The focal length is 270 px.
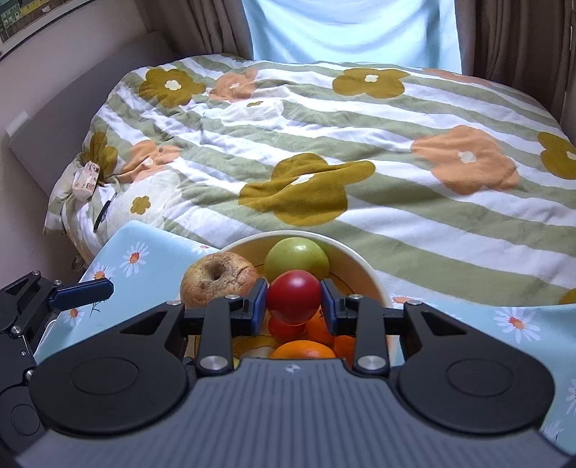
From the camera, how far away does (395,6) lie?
89.1 cm

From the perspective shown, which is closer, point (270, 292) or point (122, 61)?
point (270, 292)

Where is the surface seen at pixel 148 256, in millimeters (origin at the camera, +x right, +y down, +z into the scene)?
(-196, 47, 330)

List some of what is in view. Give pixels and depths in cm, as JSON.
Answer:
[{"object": "larger red fruit", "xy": [294, 296], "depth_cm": 13.0}, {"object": "bowl", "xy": [367, 269], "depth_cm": 21.7}]

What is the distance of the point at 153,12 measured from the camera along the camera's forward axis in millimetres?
1088

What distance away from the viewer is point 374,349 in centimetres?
6.3

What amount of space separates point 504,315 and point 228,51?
1680 millimetres

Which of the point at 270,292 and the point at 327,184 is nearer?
the point at 270,292

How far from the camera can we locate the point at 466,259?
408mm

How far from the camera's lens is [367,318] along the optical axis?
0.269 feet

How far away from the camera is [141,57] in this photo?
3.733 feet

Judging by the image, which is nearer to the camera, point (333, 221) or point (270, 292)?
point (270, 292)

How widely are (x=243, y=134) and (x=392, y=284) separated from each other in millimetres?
637

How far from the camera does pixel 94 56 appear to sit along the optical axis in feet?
3.100

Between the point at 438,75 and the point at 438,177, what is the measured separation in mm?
591

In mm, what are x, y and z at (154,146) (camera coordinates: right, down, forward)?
(-529, -296, 915)

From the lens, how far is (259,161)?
0.712 meters

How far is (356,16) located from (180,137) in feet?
3.358
